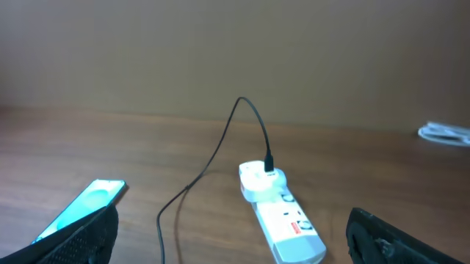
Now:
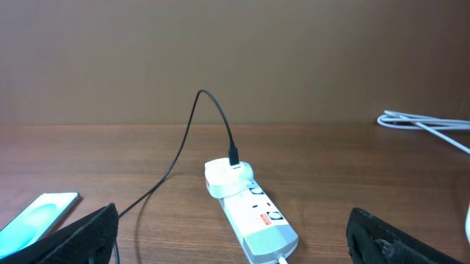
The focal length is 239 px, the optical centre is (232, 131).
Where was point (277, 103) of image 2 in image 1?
[313, 106]
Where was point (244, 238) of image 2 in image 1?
[274, 244]
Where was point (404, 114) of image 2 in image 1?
[450, 128]
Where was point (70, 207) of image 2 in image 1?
[119, 194]
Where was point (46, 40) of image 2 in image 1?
[99, 36]
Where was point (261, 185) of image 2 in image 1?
[292, 192]
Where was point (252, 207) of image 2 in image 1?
[283, 214]
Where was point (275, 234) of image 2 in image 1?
[304, 243]
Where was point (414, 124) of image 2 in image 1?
[460, 140]
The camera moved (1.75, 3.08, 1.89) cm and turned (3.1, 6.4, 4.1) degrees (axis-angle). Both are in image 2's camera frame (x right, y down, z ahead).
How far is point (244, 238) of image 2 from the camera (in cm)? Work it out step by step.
Match in image 1: (274, 244)
Lens distortion: small
Corrected for the turn = (274, 244) rotated by (-3.1, -6.4, -4.1) degrees = (256, 256)
Shift in y = 256 - 238 = 18 px
Pixels from centre = 256 - 131 = 125 px
Depth = (focal length * move down - pixels from centre * move ahead) / shift = (239 * 3.08 - 125 * 1.89) / 18 = (736.12 - 236.25) / 18 = 499.87 / 18 = 27.8 cm
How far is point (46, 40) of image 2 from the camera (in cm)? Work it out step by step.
Match in image 1: (99, 36)
Lens distortion: small
Corrected for the turn = (99, 36) rotated by (-3.1, -6.4, -4.1) degrees = (58, 55)
Shift in y = 55 - 40 = 15 px
Pixels from centre = 55 - 131 = -76 px
Depth = (focal length * move down - pixels from centre * move ahead) / shift = (239 * 3.08 - (-76) * 1.89) / 15 = (736.12 - (-143.64)) / 15 = 879.76 / 15 = 58.7 cm
